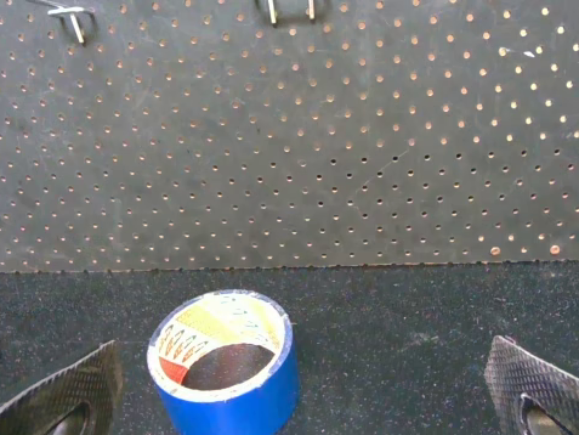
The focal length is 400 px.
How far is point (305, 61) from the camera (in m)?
0.302
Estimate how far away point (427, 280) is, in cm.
34.9
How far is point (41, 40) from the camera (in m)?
0.317
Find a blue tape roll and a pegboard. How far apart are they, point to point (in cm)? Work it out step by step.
Blue tape roll: pixel (247, 411), depth ≈ 21.7 cm
Pegboard: pixel (413, 131), depth ≈ 31.6 cm
Gap across the image ≈ 21.2 cm
Depth gap = 31.6 − 21.7 = 9.9 cm
Distance = √(gap across the image² + depth gap²) = √(21.2² + 9.9²) = 23.4 cm
